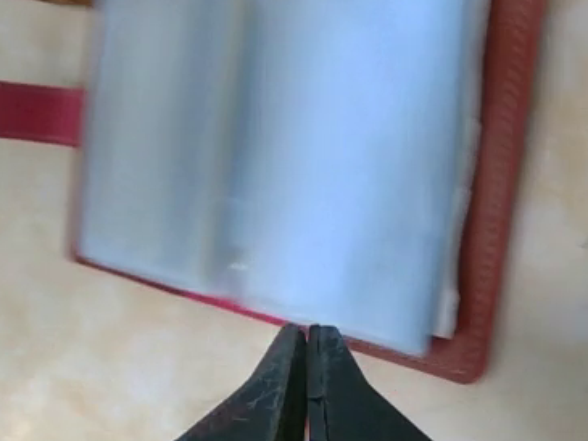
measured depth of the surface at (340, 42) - 18.5 cm
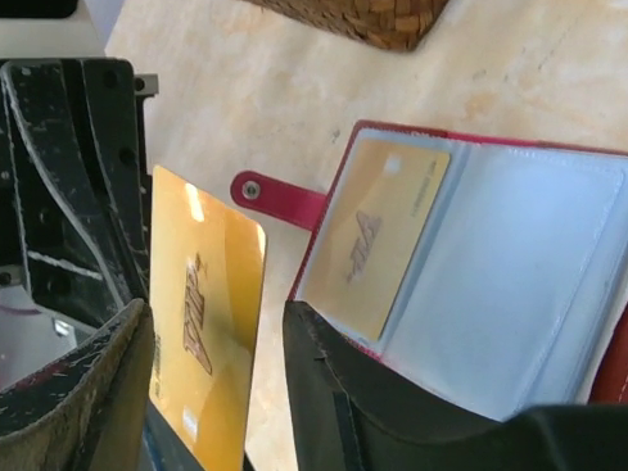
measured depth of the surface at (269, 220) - 33.4 cm
